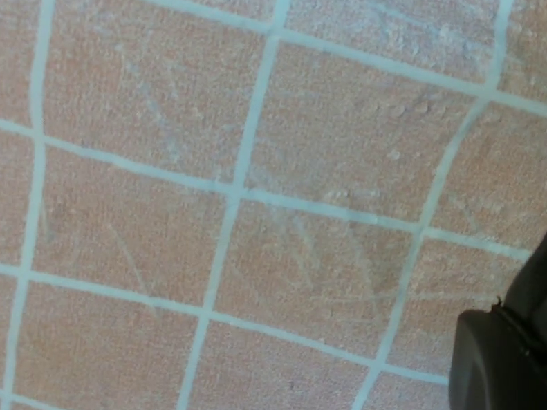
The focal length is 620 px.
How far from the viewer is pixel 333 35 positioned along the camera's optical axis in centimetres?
14.2

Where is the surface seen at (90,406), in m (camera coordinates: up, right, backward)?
(-0.057, -0.052, -0.178)

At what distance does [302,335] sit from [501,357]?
7.7 centimetres

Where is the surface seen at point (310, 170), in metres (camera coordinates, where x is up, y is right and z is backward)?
(0.009, 0.009, -0.153)

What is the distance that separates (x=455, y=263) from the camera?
0.529 ft

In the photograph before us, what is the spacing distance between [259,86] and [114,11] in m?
0.037

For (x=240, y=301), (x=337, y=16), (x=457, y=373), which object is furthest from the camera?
(x=240, y=301)

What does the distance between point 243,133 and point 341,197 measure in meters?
0.029

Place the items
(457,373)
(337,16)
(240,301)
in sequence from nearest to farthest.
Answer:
(457,373)
(337,16)
(240,301)

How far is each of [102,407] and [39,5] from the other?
0.356ft

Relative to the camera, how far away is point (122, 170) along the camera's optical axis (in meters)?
0.154

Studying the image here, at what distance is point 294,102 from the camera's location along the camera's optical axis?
0.148 metres

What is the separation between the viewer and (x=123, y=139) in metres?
0.151

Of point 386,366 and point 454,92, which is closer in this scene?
point 454,92

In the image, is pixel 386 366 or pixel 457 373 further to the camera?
pixel 386 366

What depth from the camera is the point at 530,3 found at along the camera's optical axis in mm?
140

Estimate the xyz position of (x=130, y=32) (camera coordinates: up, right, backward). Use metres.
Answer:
(0.039, -0.033, -0.143)

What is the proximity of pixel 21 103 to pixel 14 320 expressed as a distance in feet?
0.195

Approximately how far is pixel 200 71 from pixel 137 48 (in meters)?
0.015

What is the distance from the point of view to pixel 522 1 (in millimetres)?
139

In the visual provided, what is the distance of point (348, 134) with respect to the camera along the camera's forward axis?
0.494 feet

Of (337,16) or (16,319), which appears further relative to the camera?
(16,319)

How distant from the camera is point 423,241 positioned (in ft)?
0.523
